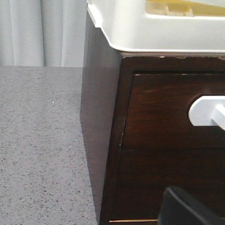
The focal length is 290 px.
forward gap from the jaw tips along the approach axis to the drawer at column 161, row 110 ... 14.5 cm
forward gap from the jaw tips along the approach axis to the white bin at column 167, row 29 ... 14.1 cm
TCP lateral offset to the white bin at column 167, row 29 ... 7.6 cm right
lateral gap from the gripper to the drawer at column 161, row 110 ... 8.0 cm right
